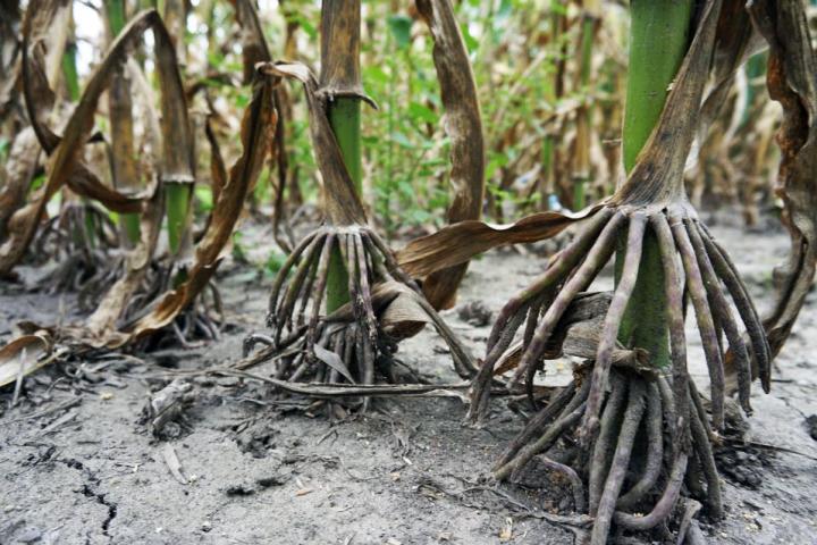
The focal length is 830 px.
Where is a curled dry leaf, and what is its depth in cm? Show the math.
Location: (220, 215)
Endpoints: (120, 344), (275, 83)
Apparent span = sqrt((275 - 120)^2 + (344 - 83)^2) = 304 px
True span ≈ 20.7 cm
Depth = focal length * true span / apparent span = 830 * 20.7 / 304 = 56.5 cm
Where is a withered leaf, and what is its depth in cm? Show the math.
Location: (481, 240)
Endpoints: (397, 260), (601, 203)
Apparent span = sqrt((601 - 397)^2 + (260 - 203)^2) = 212 px
True span ≈ 12.0 cm
Depth = focal length * true span / apparent span = 830 * 12.0 / 212 = 47.0 cm
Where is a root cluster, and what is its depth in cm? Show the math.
Location: (354, 321)
Endpoints: (272, 294), (465, 349)
Apparent span = sqrt((465 - 272)^2 + (349 - 294)^2) = 201 px
True span ≈ 11.7 cm
Depth = focal length * true span / apparent span = 830 * 11.7 / 201 = 48.3 cm
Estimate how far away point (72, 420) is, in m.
0.483
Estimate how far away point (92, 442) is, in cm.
46.0
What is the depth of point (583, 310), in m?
0.396
